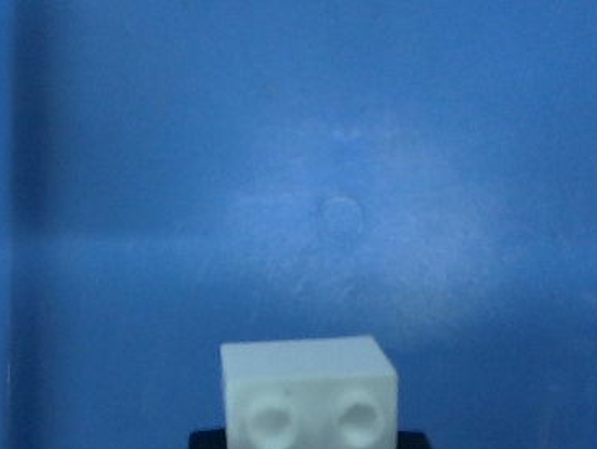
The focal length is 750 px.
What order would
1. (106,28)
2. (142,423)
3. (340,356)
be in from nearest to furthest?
(340,356)
(106,28)
(142,423)

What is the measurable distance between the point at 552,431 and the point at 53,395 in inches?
6.96

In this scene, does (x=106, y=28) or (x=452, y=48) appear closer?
(x=106, y=28)

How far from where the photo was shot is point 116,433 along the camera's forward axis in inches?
9.72

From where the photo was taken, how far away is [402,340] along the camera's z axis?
263 millimetres

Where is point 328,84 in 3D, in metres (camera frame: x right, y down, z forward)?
(0.010, -0.045, 0.243)

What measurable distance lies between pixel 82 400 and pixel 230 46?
0.123 meters

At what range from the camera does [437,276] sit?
0.860ft

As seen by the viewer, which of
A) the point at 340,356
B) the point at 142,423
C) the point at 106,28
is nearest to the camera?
the point at 340,356

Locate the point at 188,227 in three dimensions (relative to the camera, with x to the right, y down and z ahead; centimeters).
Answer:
(-3.5, 0.1, 24.1)

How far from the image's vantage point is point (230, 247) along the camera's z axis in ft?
0.803

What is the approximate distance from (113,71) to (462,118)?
11.5 centimetres

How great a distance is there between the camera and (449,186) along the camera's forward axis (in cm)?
25.8

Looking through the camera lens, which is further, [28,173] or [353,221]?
[353,221]

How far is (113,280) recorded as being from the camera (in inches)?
9.39

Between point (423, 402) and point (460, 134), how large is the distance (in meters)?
0.094

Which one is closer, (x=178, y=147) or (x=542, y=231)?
(x=178, y=147)

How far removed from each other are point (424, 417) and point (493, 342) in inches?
1.40

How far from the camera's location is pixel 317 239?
0.822 ft

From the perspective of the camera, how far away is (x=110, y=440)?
0.247 meters

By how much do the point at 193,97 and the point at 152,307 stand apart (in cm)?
6.9

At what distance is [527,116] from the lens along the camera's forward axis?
0.260 metres

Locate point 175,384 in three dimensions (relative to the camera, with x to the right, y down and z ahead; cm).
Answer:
(-4.1, 5.3, 24.9)
